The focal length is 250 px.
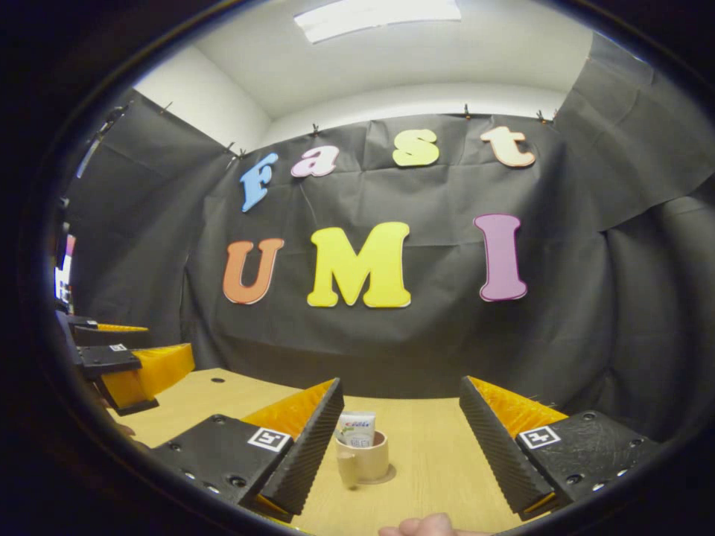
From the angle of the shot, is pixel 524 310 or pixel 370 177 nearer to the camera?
pixel 524 310

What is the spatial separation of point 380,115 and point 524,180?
35.87 inches

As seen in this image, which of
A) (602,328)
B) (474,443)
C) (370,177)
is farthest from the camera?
(370,177)

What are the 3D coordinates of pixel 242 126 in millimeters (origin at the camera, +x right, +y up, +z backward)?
(-1156, 1460, -1640)

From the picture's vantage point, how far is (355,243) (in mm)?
850

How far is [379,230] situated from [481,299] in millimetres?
437

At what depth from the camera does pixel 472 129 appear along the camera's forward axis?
851mm

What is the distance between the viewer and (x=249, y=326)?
874 millimetres

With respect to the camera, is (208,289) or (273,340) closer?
(273,340)

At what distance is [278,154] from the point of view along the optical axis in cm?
125.4

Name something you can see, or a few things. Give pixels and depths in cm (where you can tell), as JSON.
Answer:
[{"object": "toothpaste", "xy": [355, 429]}, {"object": "cup", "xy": [362, 459]}, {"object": "worktop", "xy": [430, 454], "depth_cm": 31.1}]

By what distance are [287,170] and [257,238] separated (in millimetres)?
457

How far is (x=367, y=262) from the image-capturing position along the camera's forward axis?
0.806m

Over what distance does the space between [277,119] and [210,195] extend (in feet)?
4.761

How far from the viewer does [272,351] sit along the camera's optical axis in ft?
2.645

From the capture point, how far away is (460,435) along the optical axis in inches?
14.44

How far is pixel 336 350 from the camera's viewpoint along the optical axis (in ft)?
2.415

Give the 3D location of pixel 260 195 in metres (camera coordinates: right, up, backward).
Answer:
(-0.539, 0.437, -1.162)
